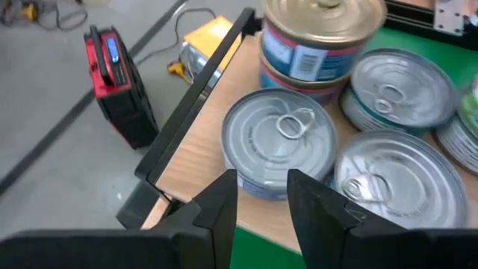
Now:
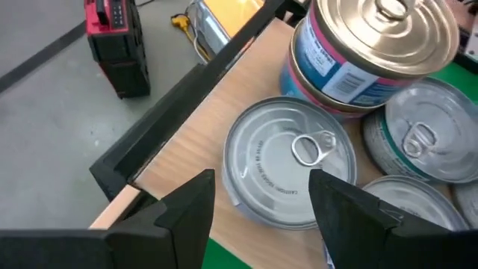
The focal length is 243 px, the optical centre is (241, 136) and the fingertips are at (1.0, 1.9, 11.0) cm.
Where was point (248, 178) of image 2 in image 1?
[245, 158]
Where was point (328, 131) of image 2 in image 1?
[306, 108]
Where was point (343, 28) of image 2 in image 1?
[290, 21]
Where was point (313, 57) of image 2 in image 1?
[275, 51]
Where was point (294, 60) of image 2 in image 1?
[265, 60]
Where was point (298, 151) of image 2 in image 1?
[283, 128]
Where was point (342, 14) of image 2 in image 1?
[288, 12]
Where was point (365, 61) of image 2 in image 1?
[313, 41]
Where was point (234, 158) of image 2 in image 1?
[230, 146]
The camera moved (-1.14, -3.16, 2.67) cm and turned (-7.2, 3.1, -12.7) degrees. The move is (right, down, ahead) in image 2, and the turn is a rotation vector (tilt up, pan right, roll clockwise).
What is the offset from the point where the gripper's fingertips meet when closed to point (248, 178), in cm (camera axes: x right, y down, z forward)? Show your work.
Match in image 1: (245, 158)
Lens distortion: small
With the camera's turn undone = (245, 158) rotated by (7.2, -3.1, 12.7) degrees = (230, 127)
Parallax in y = 127 − 178 = -51 px
Pixels from centre = 127 − 136 = -9 px
Depth = (focal length × move down − pixels from centre × move ahead) ÷ parallax = (243 × (-3.16) − (-9) × 2.67) ÷ (-51) = (-767.88 − (-24.03)) ÷ (-51) = -743.85 ÷ (-51) = 14.6 cm
Right of the camera = (x − centre x) × depth ÷ focal length = (248 − 241) × 14.6 ÷ 243 = 0.4 cm
Down from the camera = (y − centre y) × depth ÷ focal length = (178 − 136) × 14.6 ÷ 243 = 2.5 cm
From the fingertips = (right, down, depth) − fingertips = (0.4, 2.5, 14.6) − (1.0, 1.9, 11.0) = (-0.6, 0.6, 3.6) cm
Between the fingers? no
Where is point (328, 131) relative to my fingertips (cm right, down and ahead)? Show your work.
Match in image 1: (306, 108)
Lens distortion: small
With the camera's turn undone = (306, 108) rotated by (7.2, -3.1, 12.7) degrees = (301, 91)
Parallax in y = 91 − 131 = -40 px
Pixels from centre = 91 − 136 = -45 px
Depth = (focal length × move down − pixels from centre × move ahead) ÷ parallax = (243 × (-3.16) − (-45) × 2.67) ÷ (-40) = (-767.88 − (-120.15)) ÷ (-40) = -647.73 ÷ (-40) = 16.2 cm
Right of the camera = (x − centre x) × depth ÷ focal length = (328 − 241) × 16.2 ÷ 243 = 5.8 cm
Down from the camera = (y − centre y) × depth ÷ focal length = (131 − 136) × 16.2 ÷ 243 = -0.3 cm
From the fingertips = (right, down, depth) − fingertips = (5.8, -0.3, 16.2) − (1.0, 1.9, 11.0) = (4.8, -2.2, 5.2) cm
Between the fingers? no
